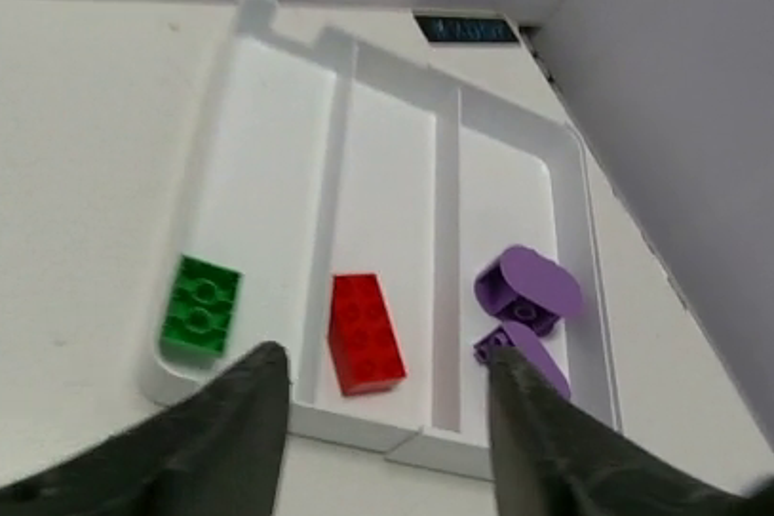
Say someone nudges the purple brick @ (x=523, y=288) straight away from the middle of the picture. Would it slide left or right?
A. right
B. left
A
A tight bounding box around the purple brick @ (x=523, y=288) must grow to also include the studded red block @ (x=362, y=337). Which side edge has to be pushed outward, the left or right one?
A. right
B. left
B
